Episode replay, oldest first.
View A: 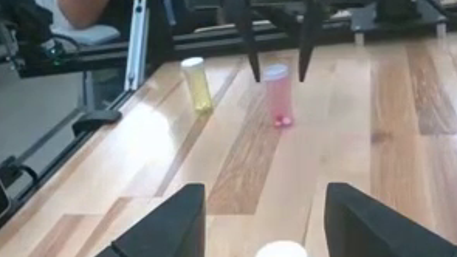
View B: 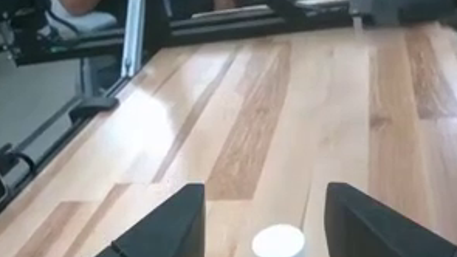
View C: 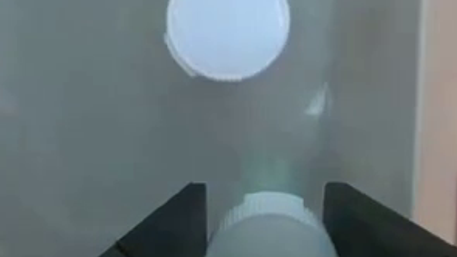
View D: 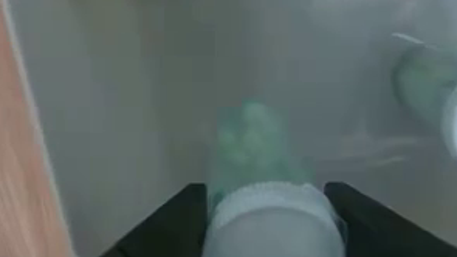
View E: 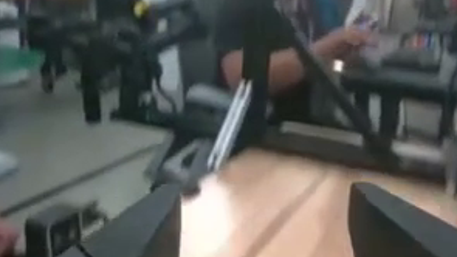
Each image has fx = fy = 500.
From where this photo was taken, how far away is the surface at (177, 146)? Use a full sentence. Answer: In this image, the depth of the surface at (177, 146) is roughly 825 millimeters.
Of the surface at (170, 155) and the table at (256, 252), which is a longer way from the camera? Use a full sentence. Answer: Of the surface at (170, 155) and the table at (256, 252), the one sitting further away is the surface at (170, 155).
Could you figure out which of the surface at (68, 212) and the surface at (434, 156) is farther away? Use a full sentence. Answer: Of the two, the surface at (68, 212) and the surface at (434, 156), the farther is the surface at (434, 156).
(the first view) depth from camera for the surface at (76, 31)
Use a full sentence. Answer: Seen from the camera, the surface at (76, 31) lies at a depth of 888 millimeters.
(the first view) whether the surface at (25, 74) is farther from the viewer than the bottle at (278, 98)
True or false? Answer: true
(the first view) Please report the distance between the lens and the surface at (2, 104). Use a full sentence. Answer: The z-distance from the camera to the surface at (2, 104) is 3388 millimeters.
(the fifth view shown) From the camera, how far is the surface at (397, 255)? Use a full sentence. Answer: The estimated depth of the surface at (397, 255) from the camera is 84 millimeters.
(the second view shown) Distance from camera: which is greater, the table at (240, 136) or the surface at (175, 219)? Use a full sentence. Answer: Measured from the camera, the farther of the table at (240, 136) and the surface at (175, 219) is the table at (240, 136).
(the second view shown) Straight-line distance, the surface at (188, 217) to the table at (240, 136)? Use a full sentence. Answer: The vector from the surface at (188, 217) to the table at (240, 136) has a length of 404 millimeters.
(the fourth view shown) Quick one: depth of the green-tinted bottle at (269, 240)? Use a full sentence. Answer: The green-tinted bottle at (269, 240) is at a depth of 87 millimeters.
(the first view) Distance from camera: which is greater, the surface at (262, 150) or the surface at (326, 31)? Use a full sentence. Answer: Of the two, the surface at (262, 150) and the surface at (326, 31), the farther is the surface at (326, 31).
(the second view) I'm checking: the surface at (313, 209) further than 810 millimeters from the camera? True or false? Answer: false
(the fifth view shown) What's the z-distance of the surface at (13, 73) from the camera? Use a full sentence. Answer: From where the picture was taken, the surface at (13, 73) is about 3800 millimeters away.
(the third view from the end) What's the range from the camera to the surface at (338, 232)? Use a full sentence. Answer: Along the camera's viewing axis, the surface at (338, 232) is 95 millimeters out.
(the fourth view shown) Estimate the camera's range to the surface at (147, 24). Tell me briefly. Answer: The surface at (147, 24) is at a depth of 168 millimeters.
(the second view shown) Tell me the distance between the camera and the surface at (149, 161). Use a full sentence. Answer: The z-distance from the camera to the surface at (149, 161) is 485 millimeters.
